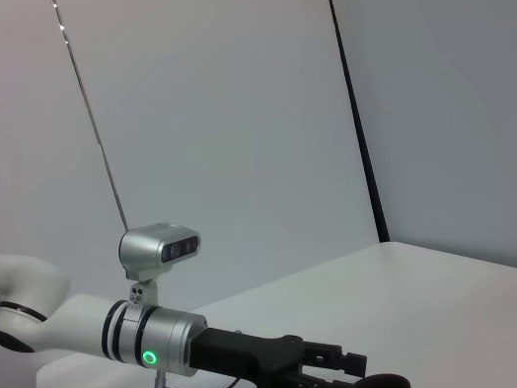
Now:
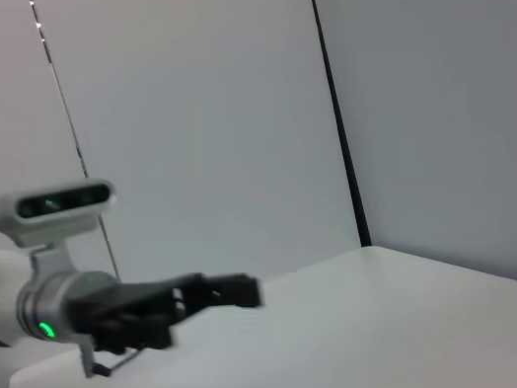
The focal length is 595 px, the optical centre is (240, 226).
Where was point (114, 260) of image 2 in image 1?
hidden
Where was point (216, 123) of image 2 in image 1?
[235, 122]
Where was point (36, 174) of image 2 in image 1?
[59, 173]
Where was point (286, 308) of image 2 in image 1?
[307, 303]
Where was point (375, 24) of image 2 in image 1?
[392, 20]
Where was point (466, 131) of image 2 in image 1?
[485, 125]
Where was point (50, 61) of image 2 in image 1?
[73, 63]
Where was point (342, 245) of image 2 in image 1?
[360, 241]
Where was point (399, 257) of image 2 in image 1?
[418, 252]
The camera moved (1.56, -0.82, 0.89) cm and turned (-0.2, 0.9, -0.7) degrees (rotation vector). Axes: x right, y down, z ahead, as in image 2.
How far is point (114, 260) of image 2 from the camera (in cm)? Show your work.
In image 1: hidden, so can't triangulate
Depth ≈ 85.2 cm
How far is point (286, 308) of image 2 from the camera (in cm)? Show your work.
In image 1: (307, 303)
Lens distortion: small
With the camera's turn undone = (307, 303) rotated by (0.2, -0.9, 0.7) degrees = (297, 302)
Shift in x = 297 − 286 = 11 px
Pixels from centre = 297 − 240 = 57 px
Depth = (focal length × move right − pixels from centre × move ahead) / shift = (595 × 1.56 − 57 × 0.89) / 11 = (928.2 − 50.73) / 11 = 877.47 / 11 = 79.8 cm
